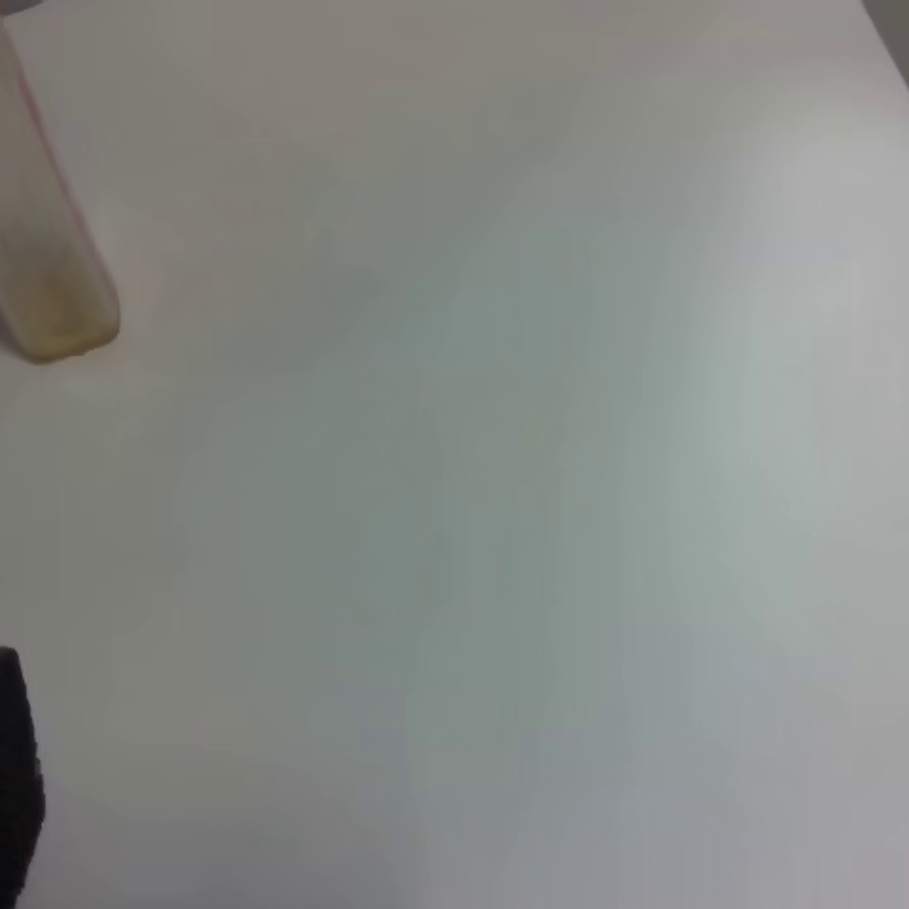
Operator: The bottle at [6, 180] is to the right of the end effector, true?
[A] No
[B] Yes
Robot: A
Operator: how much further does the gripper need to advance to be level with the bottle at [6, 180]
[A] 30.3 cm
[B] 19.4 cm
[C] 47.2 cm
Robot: A
